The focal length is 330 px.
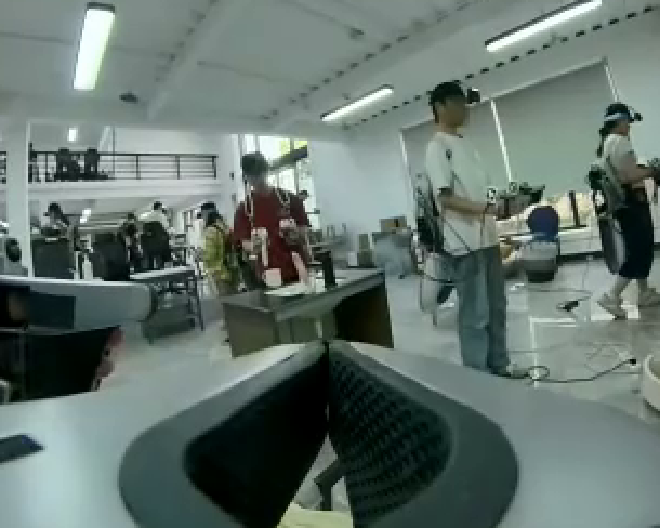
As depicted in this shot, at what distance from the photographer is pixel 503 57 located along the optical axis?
346.8 centimetres

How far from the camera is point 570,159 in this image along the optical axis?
3574mm

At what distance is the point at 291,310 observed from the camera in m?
1.441

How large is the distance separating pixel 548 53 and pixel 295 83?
3.443 meters

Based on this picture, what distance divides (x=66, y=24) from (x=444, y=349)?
12.754 feet

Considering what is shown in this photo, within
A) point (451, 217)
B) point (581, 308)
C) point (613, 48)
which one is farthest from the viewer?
point (613, 48)

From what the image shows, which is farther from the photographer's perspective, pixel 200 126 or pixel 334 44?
pixel 200 126

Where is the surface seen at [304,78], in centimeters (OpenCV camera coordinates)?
(-33.2, -225.7, 358.7)

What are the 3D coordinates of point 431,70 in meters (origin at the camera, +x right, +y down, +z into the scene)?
(1.373, -2.518, 3.714)

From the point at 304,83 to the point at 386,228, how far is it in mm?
2503

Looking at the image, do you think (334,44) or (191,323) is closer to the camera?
(334,44)

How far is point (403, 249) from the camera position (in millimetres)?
5014

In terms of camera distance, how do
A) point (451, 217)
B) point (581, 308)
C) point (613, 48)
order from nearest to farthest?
point (451, 217) < point (581, 308) < point (613, 48)

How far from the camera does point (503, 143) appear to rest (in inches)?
161.04

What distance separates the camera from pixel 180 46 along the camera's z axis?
7.985 feet

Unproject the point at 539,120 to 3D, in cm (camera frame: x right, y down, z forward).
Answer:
(288.4, -183.4, 368.5)

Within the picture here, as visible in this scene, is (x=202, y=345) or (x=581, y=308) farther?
(x=202, y=345)

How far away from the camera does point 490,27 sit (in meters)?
2.708

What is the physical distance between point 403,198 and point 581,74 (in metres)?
3.043

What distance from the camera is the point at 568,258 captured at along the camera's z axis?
12.416 ft

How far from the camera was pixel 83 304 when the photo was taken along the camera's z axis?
17.0 centimetres

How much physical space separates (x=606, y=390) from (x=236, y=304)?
6.093 ft

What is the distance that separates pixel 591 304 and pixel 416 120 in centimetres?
337.7
